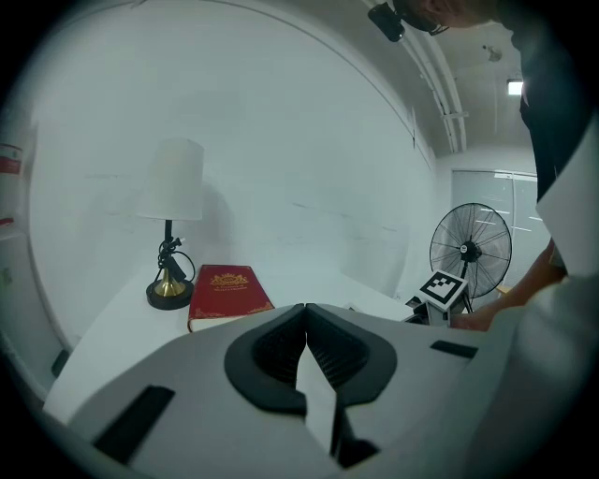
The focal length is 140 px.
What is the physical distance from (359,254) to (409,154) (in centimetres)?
114.5

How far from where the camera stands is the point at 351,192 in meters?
0.702

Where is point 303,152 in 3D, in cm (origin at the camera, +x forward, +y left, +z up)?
(53.1, -0.9, 35.1)

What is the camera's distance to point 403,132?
3.142 ft

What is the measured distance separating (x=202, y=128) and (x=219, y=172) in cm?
16.4

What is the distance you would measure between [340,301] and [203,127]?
2.444 ft

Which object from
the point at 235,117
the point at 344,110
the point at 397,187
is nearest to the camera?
the point at 235,117

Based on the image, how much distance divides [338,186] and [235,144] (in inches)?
18.82

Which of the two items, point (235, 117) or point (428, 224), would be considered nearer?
point (235, 117)

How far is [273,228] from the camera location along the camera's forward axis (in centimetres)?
52.8

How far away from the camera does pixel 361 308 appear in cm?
42.6

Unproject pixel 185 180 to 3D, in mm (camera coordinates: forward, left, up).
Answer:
(230, 237, 117)

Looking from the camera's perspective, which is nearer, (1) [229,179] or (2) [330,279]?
(1) [229,179]

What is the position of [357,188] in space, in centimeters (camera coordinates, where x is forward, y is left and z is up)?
(72.5, -31.1, 26.8)

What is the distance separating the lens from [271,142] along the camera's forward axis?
0.459 m

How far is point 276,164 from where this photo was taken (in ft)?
1.593

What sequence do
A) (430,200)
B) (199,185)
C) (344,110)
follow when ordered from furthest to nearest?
(430,200) → (344,110) → (199,185)

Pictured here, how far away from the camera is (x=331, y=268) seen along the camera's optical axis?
72.5cm

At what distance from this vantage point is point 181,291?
281 millimetres

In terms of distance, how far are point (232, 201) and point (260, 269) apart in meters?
0.272

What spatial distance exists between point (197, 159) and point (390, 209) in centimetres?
113.7

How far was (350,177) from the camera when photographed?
0.683 m

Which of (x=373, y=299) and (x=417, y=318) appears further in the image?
(x=373, y=299)
